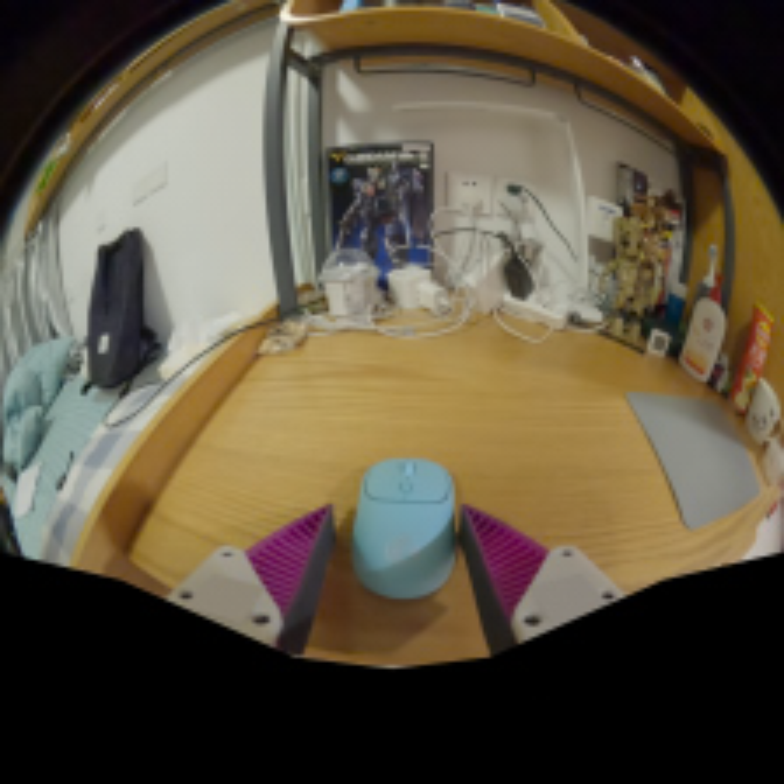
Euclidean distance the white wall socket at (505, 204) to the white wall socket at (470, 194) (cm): 7.3
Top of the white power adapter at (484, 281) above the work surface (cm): 9.4
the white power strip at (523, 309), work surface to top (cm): 3.0
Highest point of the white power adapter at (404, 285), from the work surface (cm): 6.2
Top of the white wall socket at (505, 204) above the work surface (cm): 24.5
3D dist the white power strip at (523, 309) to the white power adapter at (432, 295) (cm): 15.9
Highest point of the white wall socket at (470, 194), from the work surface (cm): 24.4
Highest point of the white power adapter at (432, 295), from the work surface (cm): 4.7
